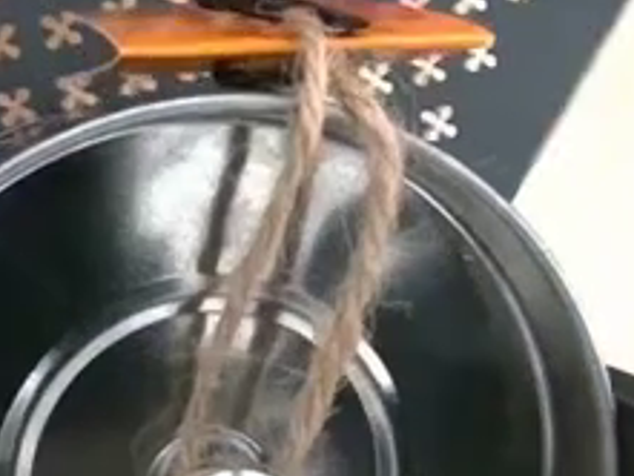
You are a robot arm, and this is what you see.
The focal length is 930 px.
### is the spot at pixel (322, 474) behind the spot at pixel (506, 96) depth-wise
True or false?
False

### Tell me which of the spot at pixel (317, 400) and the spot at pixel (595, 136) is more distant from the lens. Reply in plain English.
Ranking the spot at pixel (317, 400) and the spot at pixel (595, 136) by depth, the farther comes out as the spot at pixel (595, 136).

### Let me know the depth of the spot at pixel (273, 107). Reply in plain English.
The distance from the camera to the spot at pixel (273, 107) is 0.086 m.

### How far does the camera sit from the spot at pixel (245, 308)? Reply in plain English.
In camera coordinates, the spot at pixel (245, 308) has a depth of 0.090 m.

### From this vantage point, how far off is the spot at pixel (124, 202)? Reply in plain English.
The spot at pixel (124, 202) appears at a camera distance of 0.085 m.

